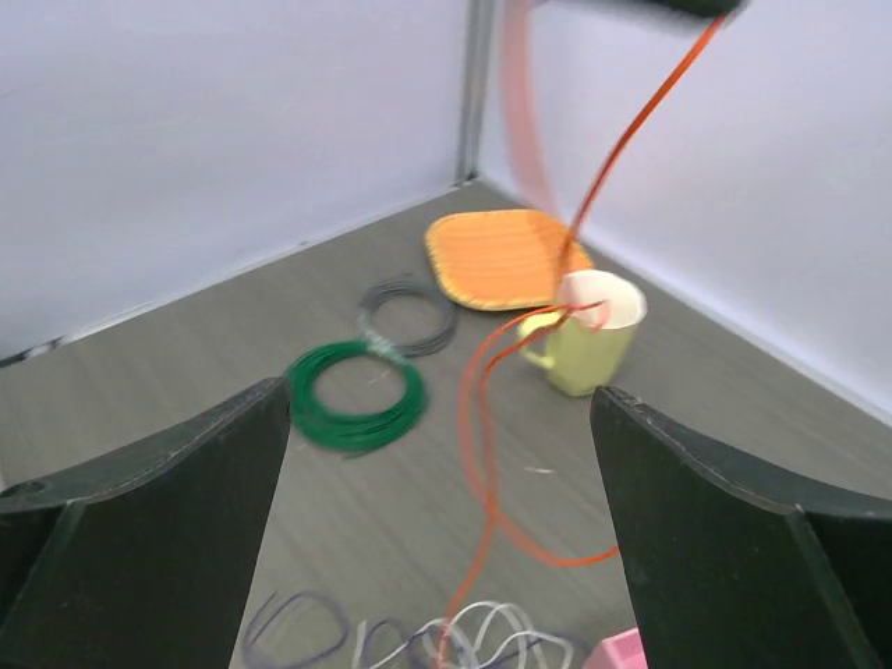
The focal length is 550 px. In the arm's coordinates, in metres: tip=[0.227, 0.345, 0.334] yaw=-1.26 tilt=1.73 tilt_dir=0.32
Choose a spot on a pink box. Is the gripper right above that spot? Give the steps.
Pink box: pixel (618, 647)
Going straight down, the gripper lands: below the picture
Error right in the picture ~ 0.121 m
Error up in the picture ~ 0.025 m
Picture right, in the arm's axes = (cos(yaw), sin(yaw)) = (cos(-1.26), sin(-1.26)) = (0.306, -0.952)
Picture up, in the arm's axes = (-sin(yaw), cos(yaw)) = (0.952, 0.306)
Move = error right * picture right + error up * picture up = 0.121 * (0.306, -0.952) + 0.025 * (0.952, 0.306) = (0.061, -0.108) m
Target = tip + move = (0.227, 0.345) + (0.061, -0.108) = (0.288, 0.237) m
Distance to move = sqrt(0.061**2 + (-0.108)**2) = 0.124 m
Lined up (within 0.02 m)? 0.124 >= 0.02, so no
